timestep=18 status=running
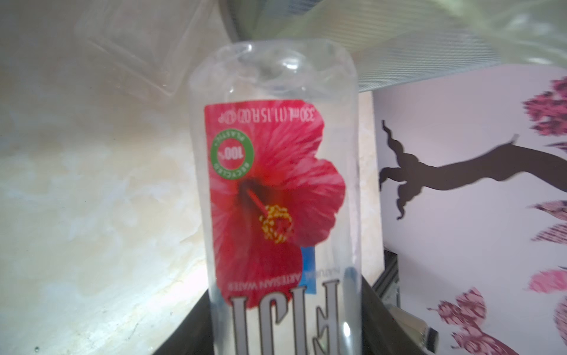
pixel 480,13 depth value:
98 mm.
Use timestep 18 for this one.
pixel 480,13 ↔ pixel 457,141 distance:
412 mm.
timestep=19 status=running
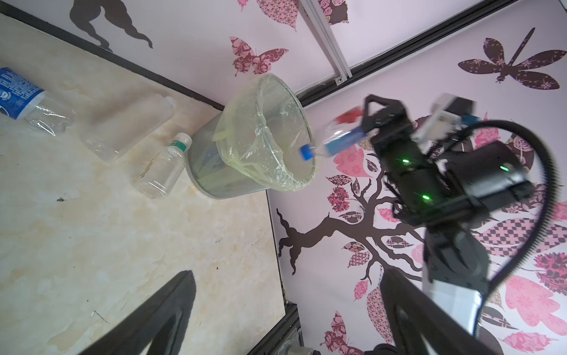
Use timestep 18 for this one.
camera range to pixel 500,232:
395 mm.
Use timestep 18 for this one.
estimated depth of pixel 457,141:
415 mm.
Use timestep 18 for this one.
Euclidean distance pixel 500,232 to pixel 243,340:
561 mm.
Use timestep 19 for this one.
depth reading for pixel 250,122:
377 mm.
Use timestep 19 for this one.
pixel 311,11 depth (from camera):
451 mm.
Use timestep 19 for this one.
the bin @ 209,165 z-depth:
496 mm.
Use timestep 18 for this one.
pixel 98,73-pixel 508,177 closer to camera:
Pixel 98,73.
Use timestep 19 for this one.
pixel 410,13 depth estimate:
548 mm.
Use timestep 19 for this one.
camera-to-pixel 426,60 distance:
635 mm.
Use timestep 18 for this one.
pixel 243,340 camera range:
54 mm.
